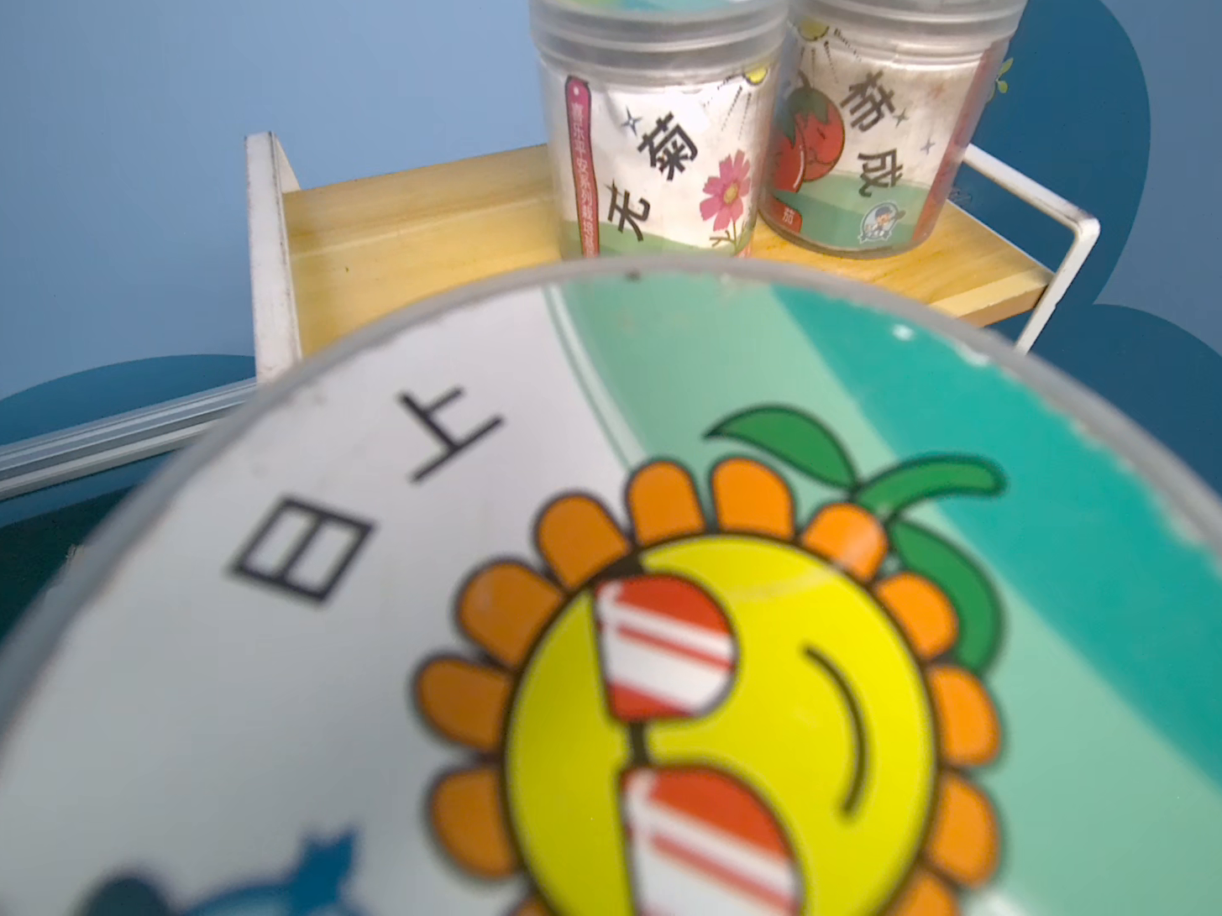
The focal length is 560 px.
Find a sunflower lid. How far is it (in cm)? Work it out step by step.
Location: (661, 4)
Edges: (530, 5), (785, 5)
Apparent span = 785 - 530 = 255 px
Physical span ~ 7.5 cm
Distance from the camera = focal length * physical span / apparent span = 560 * 7.5 / 255 = 16.5 cm
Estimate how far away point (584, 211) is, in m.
0.20
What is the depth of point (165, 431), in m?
0.50
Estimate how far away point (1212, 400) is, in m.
0.56
